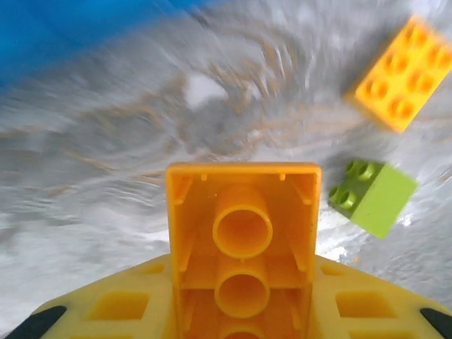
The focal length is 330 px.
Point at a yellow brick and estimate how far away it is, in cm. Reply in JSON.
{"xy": [418, 60], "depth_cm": 16.0}
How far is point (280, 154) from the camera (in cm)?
17.9
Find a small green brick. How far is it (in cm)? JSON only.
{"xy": [375, 192], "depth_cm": 15.0}
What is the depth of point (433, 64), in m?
0.160
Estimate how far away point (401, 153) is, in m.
0.182
